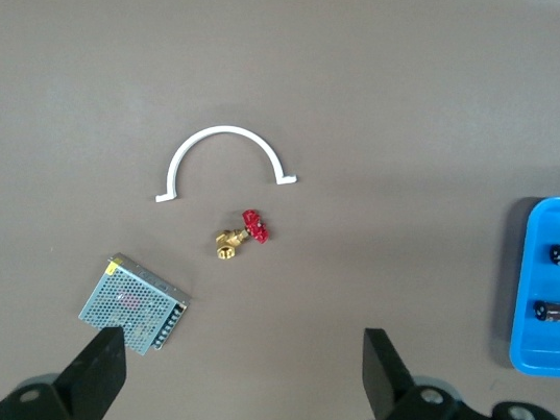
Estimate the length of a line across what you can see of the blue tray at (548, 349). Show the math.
Actual span ≈ 26.3 cm
Edge pixels: (554, 198), (554, 375)
Span in pixels = 375 - 198 = 177 px
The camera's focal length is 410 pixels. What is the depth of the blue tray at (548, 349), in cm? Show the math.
Depth = focal length · actual span / span in pixels = 410 · 26.3 / 177 = 60.9 cm
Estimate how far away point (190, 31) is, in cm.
56.4
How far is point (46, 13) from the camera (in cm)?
56.3
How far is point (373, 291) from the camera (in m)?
0.61
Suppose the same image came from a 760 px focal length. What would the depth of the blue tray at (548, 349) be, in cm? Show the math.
Depth = focal length · actual span / span in pixels = 760 · 26.3 / 177 = 112.9 cm
